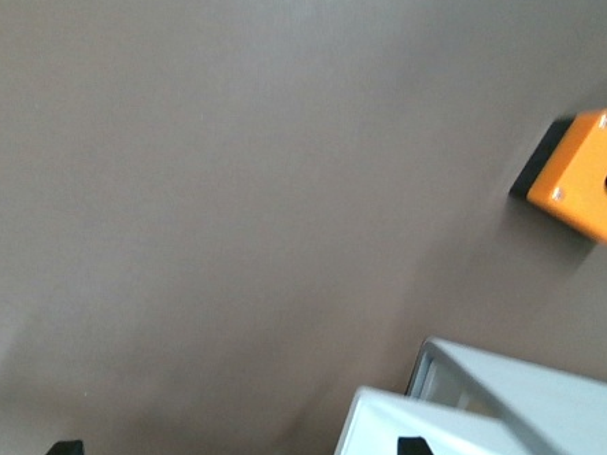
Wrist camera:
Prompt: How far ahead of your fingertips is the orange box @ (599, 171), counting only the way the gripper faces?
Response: I'd say 0.220 metres.

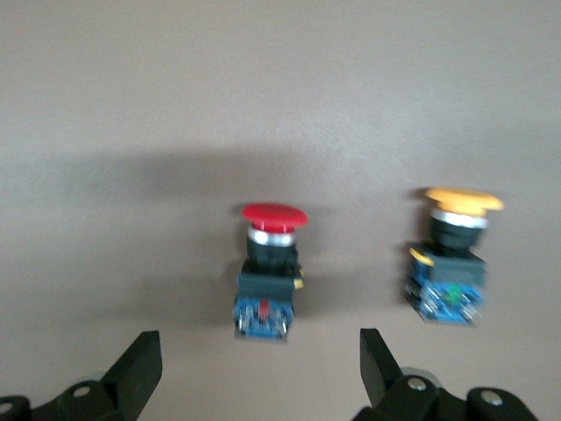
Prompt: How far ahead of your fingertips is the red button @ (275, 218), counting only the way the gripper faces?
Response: I'd say 0.032 metres.

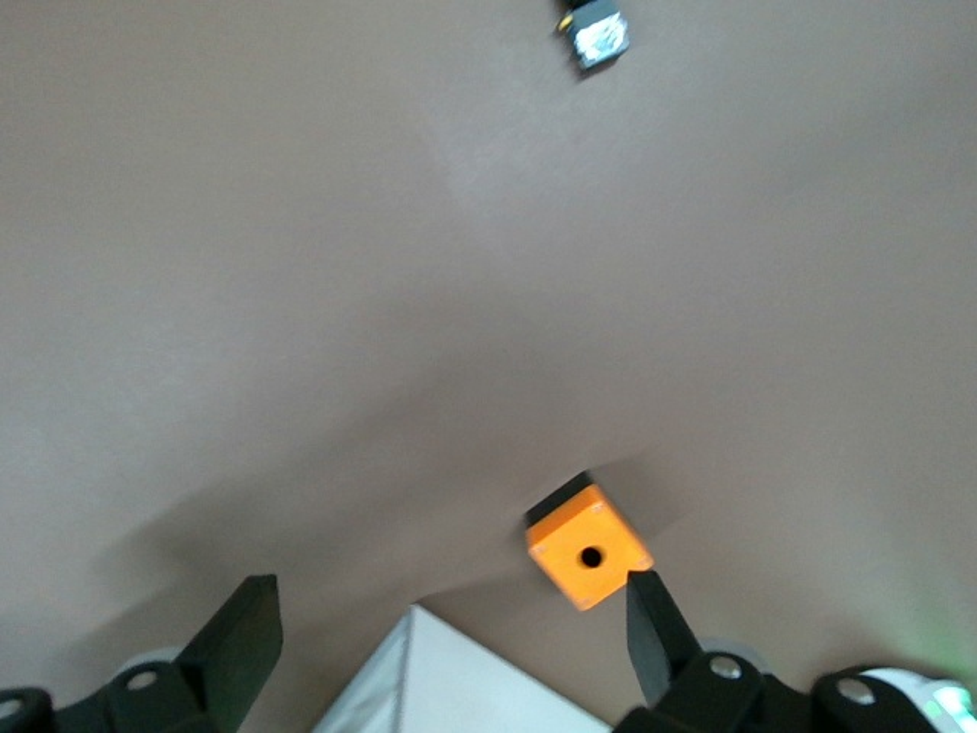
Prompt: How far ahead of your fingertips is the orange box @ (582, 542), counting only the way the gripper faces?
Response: I'd say 0.312 metres.

